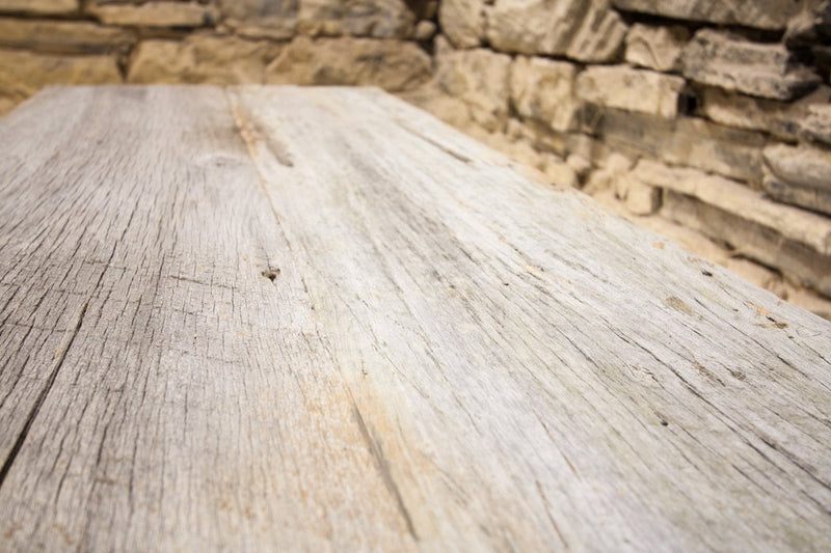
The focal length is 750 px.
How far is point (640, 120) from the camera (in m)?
1.249
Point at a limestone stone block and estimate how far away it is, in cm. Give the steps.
Pixel: (684, 142)
Opposite edges: (584, 119), (760, 159)
Span in the image = √((760 − 584)² + (159 − 119)²) = 180 px
Physical span ≈ 28.0 cm
Depth = focal length × physical span ÷ span in the image = 750 × 28.0 ÷ 180 = 116.7 cm
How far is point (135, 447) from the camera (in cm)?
45.1
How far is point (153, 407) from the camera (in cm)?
47.3
